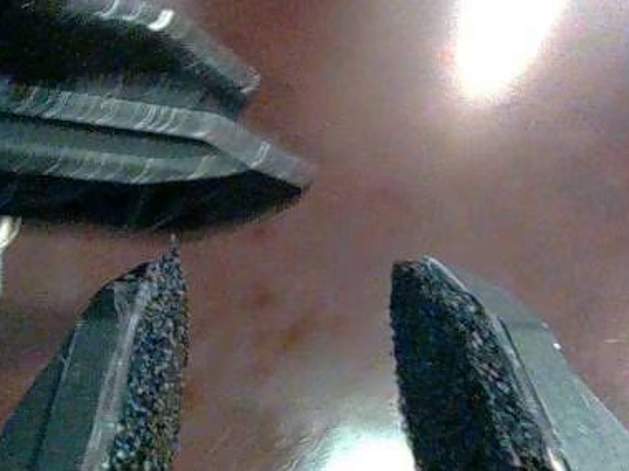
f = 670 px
[request] Estimate depth: the point at (378,78). Measure in centimetres.
[reply] About 32.6 centimeters.
[request] Say the depth of the point at (399,333). Measure in centimetres.
[reply] About 11.3 centimeters.
[request] I'd like the distance from the camera to the point at (143,385). Measure in centimetres.
[reply] About 8.1 centimeters.
